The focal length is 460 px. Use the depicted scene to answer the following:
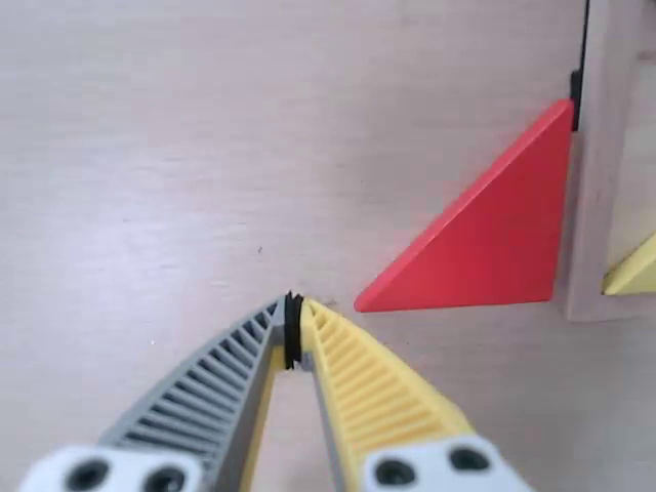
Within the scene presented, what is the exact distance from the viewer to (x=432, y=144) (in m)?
0.149

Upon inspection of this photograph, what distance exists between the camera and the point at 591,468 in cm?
19.8

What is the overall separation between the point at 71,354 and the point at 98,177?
0.069 meters

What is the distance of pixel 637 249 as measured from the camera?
158 millimetres

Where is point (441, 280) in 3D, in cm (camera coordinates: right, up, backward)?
(4.3, -1.4, -16.0)

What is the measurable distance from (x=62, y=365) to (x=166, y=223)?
7.2 cm

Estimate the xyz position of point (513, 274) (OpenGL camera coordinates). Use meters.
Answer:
(0.067, -0.012, -0.159)

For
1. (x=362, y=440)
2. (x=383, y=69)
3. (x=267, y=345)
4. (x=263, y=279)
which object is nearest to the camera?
(x=362, y=440)

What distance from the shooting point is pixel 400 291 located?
0.529 ft

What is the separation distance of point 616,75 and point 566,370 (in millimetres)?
107

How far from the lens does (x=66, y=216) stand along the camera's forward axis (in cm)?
15.6

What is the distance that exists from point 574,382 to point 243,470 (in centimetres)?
14.9

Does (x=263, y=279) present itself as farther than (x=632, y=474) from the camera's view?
No

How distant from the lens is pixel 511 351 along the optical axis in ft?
0.575

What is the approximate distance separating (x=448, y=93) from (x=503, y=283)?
0.067 metres

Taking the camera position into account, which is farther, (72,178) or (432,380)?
(432,380)

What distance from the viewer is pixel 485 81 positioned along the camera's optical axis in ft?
0.466

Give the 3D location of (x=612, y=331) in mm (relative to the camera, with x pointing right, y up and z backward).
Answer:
(109, -34, -173)

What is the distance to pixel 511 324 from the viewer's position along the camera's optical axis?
171mm

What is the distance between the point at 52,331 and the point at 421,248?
0.136m

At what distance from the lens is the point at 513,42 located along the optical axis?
13.8 centimetres

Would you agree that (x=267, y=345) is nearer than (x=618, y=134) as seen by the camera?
Yes

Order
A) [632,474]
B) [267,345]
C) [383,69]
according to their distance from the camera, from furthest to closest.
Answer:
[632,474], [383,69], [267,345]
